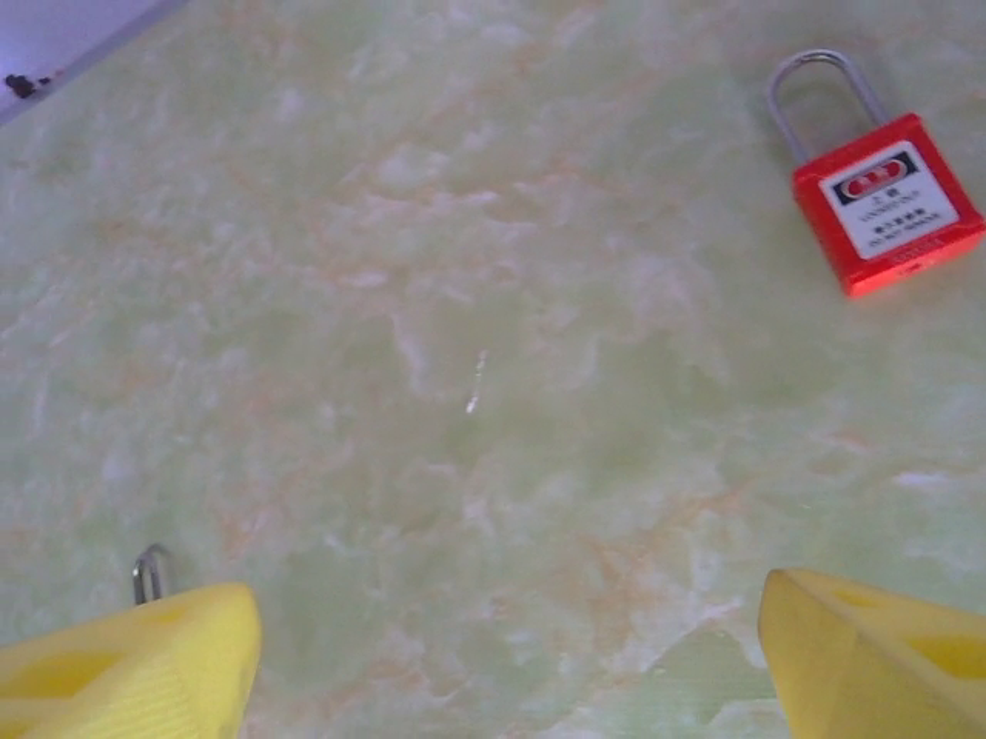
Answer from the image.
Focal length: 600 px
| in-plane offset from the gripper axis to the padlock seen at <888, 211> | Right: 4.7 inches and up: 1.6 inches |
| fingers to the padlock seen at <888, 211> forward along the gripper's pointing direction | 4.7 inches |
